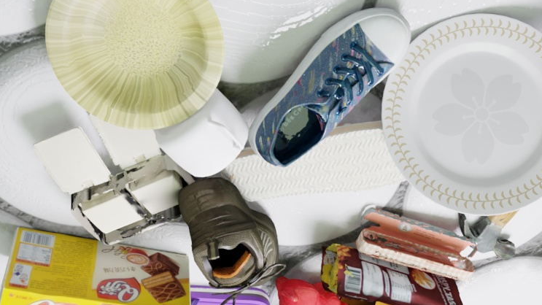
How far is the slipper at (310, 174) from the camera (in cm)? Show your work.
Edges: (226, 176), (389, 150)
Real size across the view ~ 21.3 cm
Apparent size = sqrt((389 - 226)**2 + (176 - 150)**2) = 165 px
Focal length ~ 670 px
Depth = focal length * real size / apparent size = 670 * 21.3 / 165 = 86.5 cm
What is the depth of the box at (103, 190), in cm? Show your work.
Edges: (90, 115), (158, 225)
Real size across the view ~ 15.9 cm
Apparent size = sqrt((158 - 90)**2 + (225 - 115)**2) = 129 px
Depth = focal length * real size / apparent size = 670 * 15.9 / 129 = 82.6 cm
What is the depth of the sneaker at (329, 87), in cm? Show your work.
Edges: (397, 12), (257, 154)
Real size across the view ~ 22.7 cm
Apparent size = sqrt((397 - 257)**2 + (154 - 12)**2) = 199 px
Depth = focal length * real size / apparent size = 670 * 22.7 / 199 = 76.4 cm
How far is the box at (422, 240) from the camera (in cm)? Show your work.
Edges: (362, 230), (473, 266)
Real size across the view ~ 17.0 cm
Apparent size = sqrt((473 - 362)**2 + (266 - 230)**2) = 117 px
Depth = focal length * real size / apparent size = 670 * 17.0 / 117 = 97.4 cm
